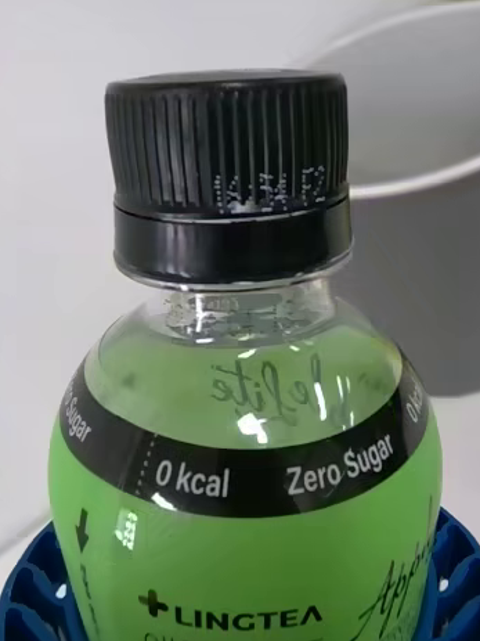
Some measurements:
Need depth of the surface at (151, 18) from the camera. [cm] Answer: 33.4
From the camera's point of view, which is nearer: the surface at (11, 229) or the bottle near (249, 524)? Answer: bottle near (249, 524)
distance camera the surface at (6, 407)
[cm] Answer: 43.2
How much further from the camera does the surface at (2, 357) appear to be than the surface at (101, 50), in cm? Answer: 7.6
